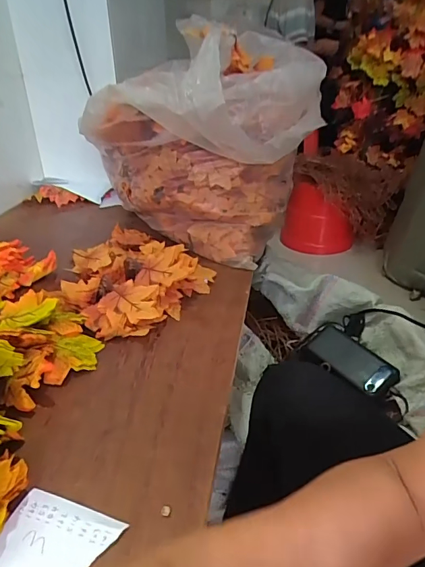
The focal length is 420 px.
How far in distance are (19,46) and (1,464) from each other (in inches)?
45.23

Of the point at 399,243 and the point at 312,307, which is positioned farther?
the point at 399,243

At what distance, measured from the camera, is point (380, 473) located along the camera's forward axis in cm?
31.3

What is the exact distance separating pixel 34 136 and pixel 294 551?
130.8 centimetres

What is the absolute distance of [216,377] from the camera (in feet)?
1.683

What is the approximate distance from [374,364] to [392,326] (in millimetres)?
76

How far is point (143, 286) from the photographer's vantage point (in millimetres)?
638

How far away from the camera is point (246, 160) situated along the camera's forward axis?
2.426ft

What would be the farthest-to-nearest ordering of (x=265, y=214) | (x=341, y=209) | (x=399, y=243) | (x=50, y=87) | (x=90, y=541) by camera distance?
(x=341, y=209)
(x=399, y=243)
(x=50, y=87)
(x=265, y=214)
(x=90, y=541)

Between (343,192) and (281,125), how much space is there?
41.10 inches

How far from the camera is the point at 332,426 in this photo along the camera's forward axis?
447 mm

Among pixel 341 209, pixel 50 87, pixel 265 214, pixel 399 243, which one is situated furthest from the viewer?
pixel 341 209

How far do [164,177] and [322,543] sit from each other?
0.652 meters

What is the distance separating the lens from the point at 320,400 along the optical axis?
1.505 feet

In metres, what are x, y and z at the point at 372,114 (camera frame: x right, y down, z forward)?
(0.702, -0.740, 1.855)

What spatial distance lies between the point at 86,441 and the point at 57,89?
1.070 m

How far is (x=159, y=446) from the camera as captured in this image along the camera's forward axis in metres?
0.426

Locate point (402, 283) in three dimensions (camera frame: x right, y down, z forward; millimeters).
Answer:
(709, -1, 1581)

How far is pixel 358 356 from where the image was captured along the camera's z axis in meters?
0.750

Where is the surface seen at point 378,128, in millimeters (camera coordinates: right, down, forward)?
(744, -695, 1902)

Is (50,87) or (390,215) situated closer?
(50,87)

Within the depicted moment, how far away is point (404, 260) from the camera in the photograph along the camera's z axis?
150.6cm

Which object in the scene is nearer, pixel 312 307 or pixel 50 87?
pixel 312 307
